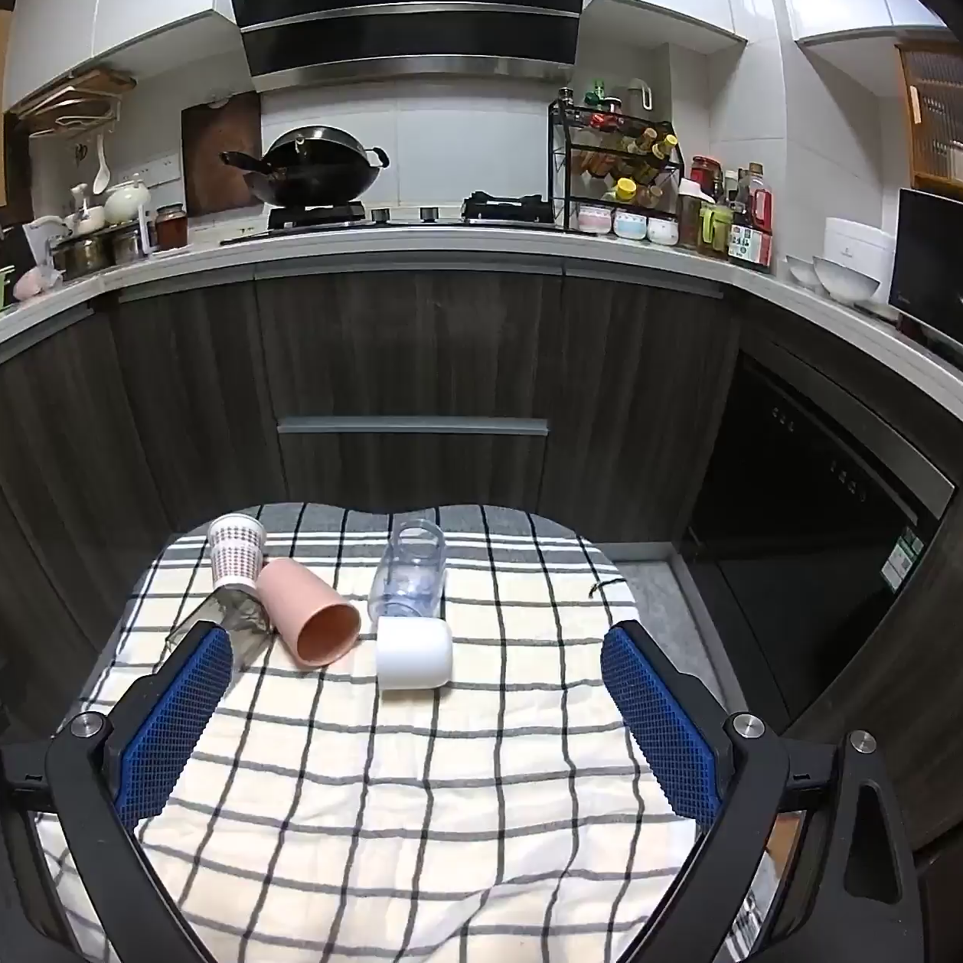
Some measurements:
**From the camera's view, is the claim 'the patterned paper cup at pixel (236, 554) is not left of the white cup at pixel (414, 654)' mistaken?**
Yes

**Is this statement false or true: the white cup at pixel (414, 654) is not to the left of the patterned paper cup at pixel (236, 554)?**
True

